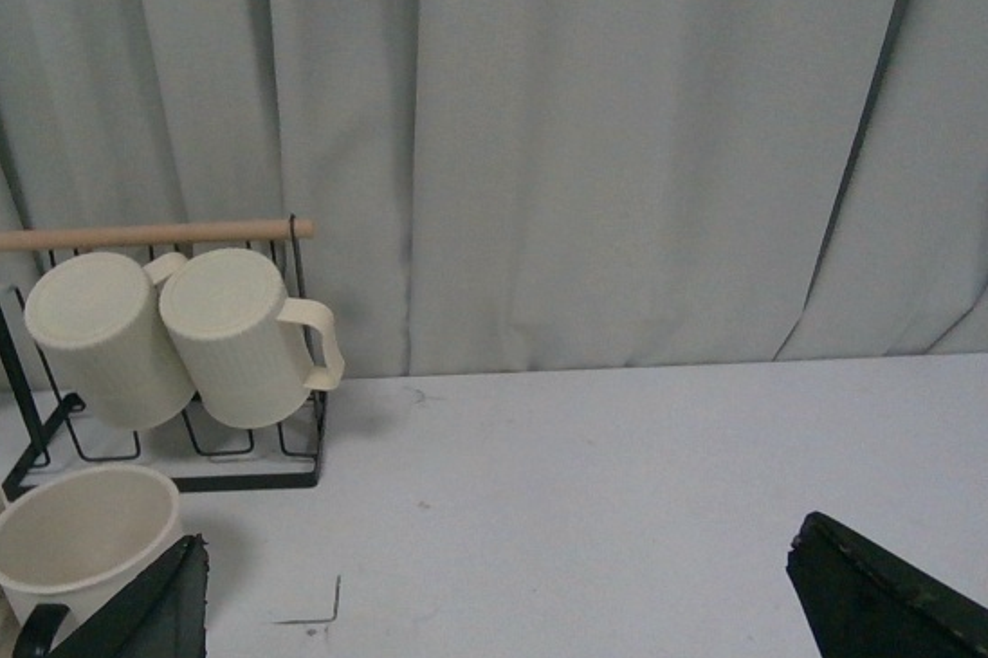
depth at the cup at (233, 319) = 42cm
the cup at (233, 319) left-right offset = left 11cm
the small white mug at (83, 532) fingertip range = 37cm
